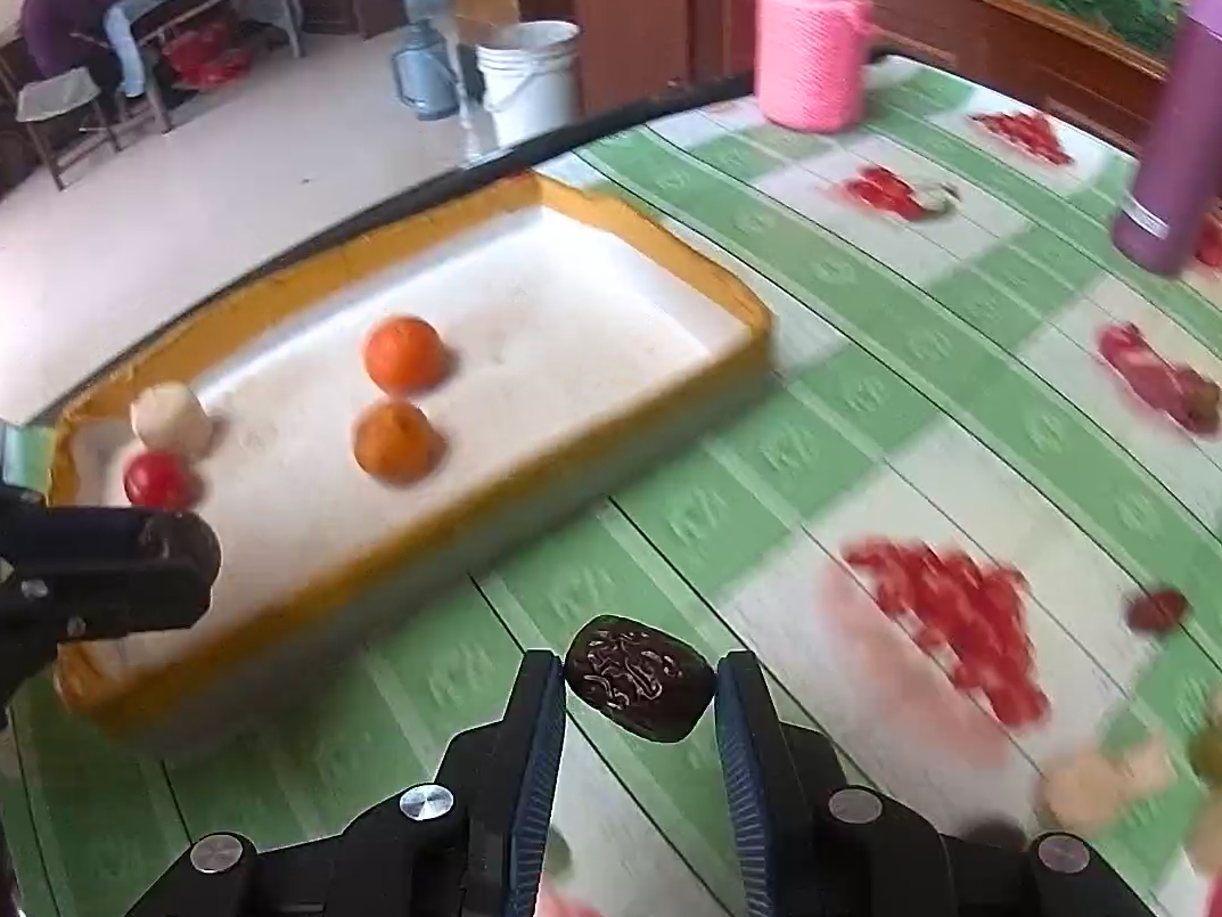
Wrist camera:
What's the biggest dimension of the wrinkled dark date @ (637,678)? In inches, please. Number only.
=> 1.0
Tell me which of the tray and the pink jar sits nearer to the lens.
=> tray
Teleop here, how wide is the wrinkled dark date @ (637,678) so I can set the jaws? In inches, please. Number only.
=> 0.7
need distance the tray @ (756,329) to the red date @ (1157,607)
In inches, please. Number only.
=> 7.4
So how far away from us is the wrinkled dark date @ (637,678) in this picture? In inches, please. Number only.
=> 4.6
